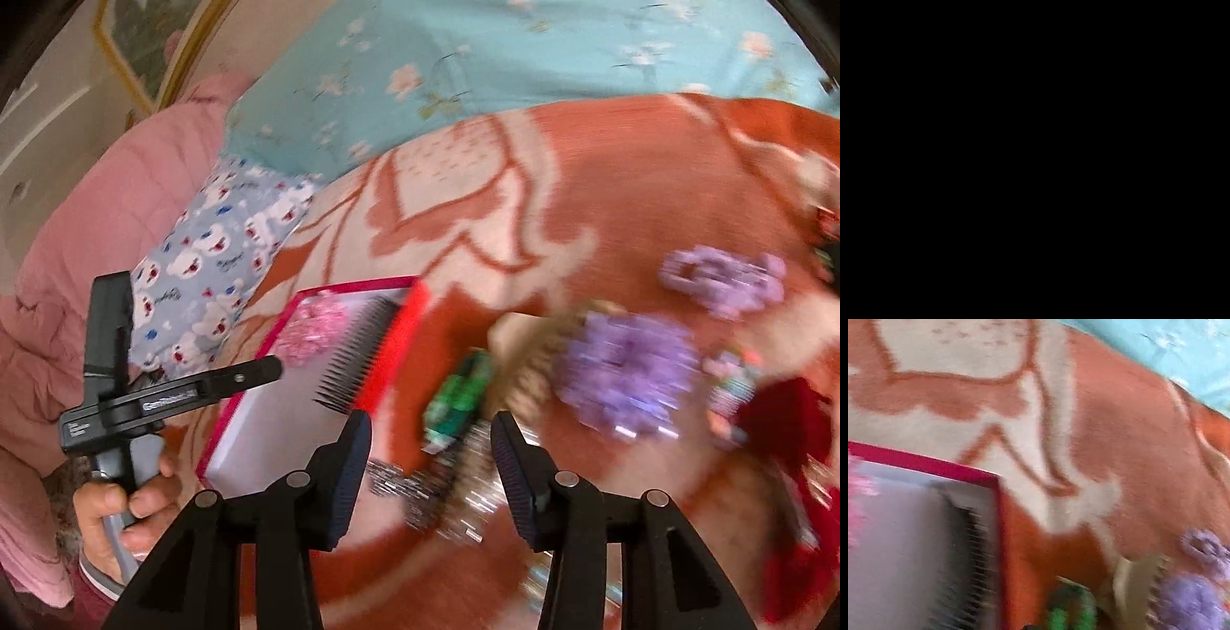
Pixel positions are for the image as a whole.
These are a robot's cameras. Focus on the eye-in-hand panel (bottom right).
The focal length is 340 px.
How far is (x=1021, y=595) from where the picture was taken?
0.240 meters

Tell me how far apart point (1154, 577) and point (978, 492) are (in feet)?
0.544

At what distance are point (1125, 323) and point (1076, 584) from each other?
41.9cm

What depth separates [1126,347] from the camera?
527 mm

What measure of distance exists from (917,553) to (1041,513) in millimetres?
133

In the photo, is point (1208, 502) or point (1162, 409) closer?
point (1208, 502)

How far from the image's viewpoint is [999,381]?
0.388 meters

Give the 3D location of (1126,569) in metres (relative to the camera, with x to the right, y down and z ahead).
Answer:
(0.075, 0.073, 0.272)

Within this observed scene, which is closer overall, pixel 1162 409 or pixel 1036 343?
pixel 1036 343

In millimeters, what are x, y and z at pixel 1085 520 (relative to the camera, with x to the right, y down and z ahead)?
(46, 43, 335)

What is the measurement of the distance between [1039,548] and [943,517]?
88mm

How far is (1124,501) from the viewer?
37.1 centimetres

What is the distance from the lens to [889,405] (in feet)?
0.959

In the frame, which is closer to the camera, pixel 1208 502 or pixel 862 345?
pixel 862 345

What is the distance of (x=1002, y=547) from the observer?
220 millimetres

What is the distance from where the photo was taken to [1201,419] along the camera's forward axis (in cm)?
56.5

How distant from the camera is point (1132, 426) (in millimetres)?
458

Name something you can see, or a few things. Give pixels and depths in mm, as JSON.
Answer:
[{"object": "black comb", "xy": [961, 589], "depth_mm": 195}]
